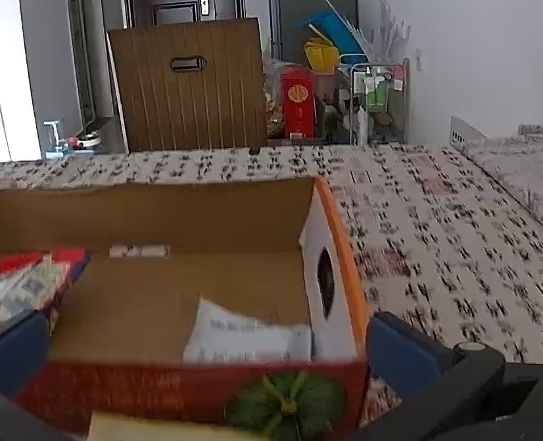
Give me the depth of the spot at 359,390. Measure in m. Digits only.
0.215
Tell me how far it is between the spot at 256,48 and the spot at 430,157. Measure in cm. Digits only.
69.4
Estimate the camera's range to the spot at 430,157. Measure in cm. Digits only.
66.1
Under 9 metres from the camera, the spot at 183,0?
Yes
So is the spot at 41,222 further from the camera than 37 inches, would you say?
No
